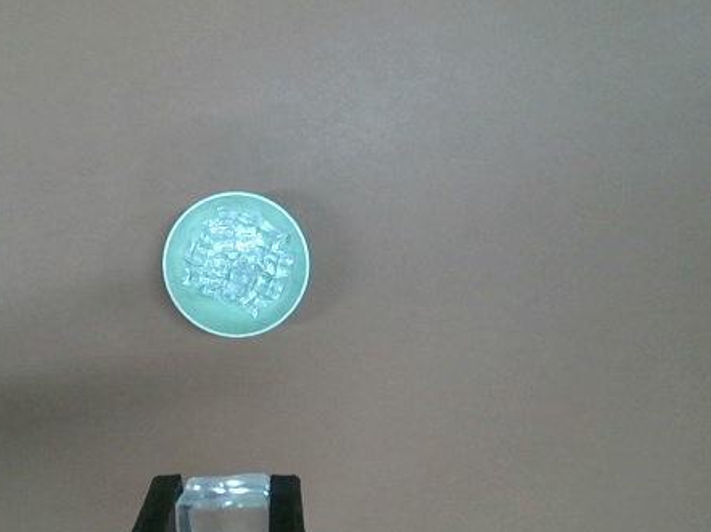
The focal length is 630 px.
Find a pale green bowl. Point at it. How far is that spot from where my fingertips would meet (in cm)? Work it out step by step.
Where the fingertips would meet: pixel (224, 510), depth ≈ 16.4 cm
Pale green bowl: pixel (217, 317), depth ≈ 59.8 cm
Forward = object depth − fingertip depth = 59.8 − 16.4 = 43.4 cm
Right of the fingertips ≈ -3.5 cm
Down from the fingertips ≈ -2.8 cm
Total distance = √(forward² + right² + down²) = √(43.4² + (-3.5)² + (-2.8)²) = 43.6 cm
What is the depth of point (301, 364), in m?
0.637
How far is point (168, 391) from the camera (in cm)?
64.3
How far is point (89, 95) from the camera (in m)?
0.597
